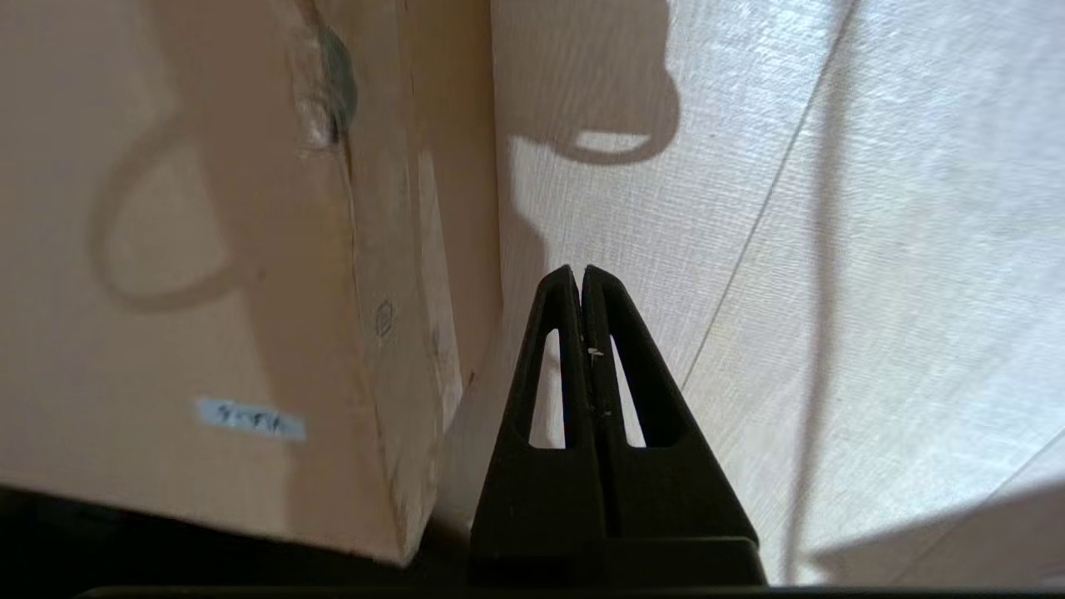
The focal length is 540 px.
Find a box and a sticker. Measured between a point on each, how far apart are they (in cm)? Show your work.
Box: at (250, 238), depth ≈ 13.4 cm
Sticker: at (223, 413), depth ≈ 17.6 cm
Difference in the image plane ≈ 6.1 cm
Depth difference = 17.6 - 13.4 = 4.2 cm
Straight-line distance = √(difference in the image plane² + depth difference²) = √(6.1² + 4.2²) = 7.4 cm
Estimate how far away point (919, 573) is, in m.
0.367
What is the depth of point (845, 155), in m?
0.227
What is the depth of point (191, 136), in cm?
12.3
